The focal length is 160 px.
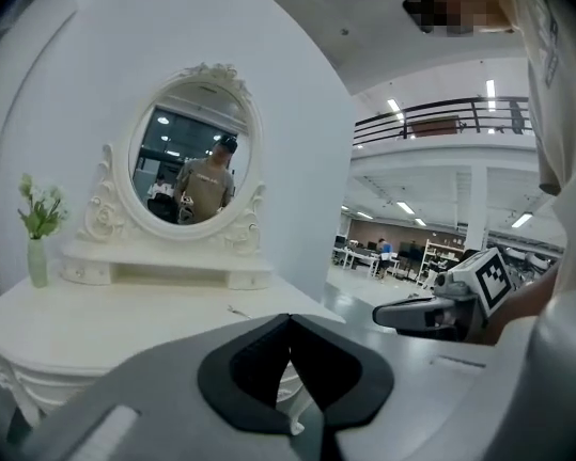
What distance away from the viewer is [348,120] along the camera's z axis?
103.4 cm

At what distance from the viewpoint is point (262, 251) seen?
76.4 centimetres

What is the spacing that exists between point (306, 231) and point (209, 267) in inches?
22.41

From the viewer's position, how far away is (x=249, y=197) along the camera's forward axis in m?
0.659

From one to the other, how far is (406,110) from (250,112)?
12.202 ft

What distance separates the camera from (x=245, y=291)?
1.869ft

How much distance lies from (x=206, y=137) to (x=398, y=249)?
5.704m

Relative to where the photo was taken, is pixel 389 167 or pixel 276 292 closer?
pixel 276 292

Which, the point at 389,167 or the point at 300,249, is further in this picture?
the point at 389,167

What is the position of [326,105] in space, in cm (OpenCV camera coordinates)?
(24.3, -80.9, 87.6)

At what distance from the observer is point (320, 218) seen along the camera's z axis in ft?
3.197

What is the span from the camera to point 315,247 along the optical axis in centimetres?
99.0

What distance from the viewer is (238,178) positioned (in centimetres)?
65.6

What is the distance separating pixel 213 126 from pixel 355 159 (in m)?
3.482

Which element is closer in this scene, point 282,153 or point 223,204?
point 223,204

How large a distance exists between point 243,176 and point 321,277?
0.808 meters

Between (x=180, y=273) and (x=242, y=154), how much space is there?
0.542 metres

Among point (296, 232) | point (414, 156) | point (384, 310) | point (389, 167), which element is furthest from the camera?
point (389, 167)

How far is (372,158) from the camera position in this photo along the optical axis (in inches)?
116.18

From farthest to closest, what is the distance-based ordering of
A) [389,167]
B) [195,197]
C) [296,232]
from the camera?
[389,167] → [296,232] → [195,197]

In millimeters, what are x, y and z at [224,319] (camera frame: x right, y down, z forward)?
(-167, 235, 376)

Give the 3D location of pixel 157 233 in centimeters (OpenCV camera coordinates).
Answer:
(-45.0, 0.6, 47.0)

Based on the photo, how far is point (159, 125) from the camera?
0.444 meters
